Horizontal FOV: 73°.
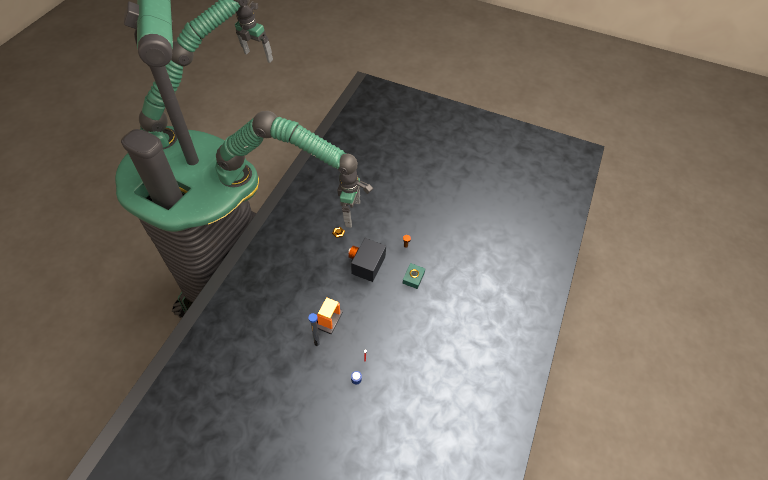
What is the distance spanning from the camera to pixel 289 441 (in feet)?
6.011

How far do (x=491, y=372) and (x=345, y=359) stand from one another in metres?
0.562

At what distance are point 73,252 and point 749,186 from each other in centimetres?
458.9

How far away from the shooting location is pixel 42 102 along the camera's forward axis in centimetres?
395.6

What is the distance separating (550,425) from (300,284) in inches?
61.13

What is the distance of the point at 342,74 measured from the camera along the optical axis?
14.042 feet

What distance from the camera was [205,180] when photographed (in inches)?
83.25

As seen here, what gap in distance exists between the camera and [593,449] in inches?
105.50

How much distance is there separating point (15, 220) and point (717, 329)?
4.380 m

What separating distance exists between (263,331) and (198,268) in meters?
0.502

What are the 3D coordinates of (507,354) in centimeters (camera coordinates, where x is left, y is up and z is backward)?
(-48.3, -44.8, -204.8)

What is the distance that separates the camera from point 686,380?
9.546ft

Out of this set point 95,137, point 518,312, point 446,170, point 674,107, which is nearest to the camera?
point 518,312

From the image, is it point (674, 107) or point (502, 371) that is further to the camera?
point (674, 107)

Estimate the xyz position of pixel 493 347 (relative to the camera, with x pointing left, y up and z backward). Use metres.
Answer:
(-0.432, -0.424, -2.063)

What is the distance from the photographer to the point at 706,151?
155.16 inches

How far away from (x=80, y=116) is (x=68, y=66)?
63.4cm

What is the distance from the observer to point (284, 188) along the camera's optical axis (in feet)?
8.131

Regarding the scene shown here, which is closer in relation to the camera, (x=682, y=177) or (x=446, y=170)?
(x=446, y=170)

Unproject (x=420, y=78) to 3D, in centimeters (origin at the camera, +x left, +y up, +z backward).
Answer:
(-29.9, 132.4, -429.0)

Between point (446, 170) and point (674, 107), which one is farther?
point (674, 107)

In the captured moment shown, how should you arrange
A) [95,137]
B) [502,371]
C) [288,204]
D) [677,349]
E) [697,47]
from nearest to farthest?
1. [502,371]
2. [288,204]
3. [677,349]
4. [95,137]
5. [697,47]

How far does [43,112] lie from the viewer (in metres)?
3.896
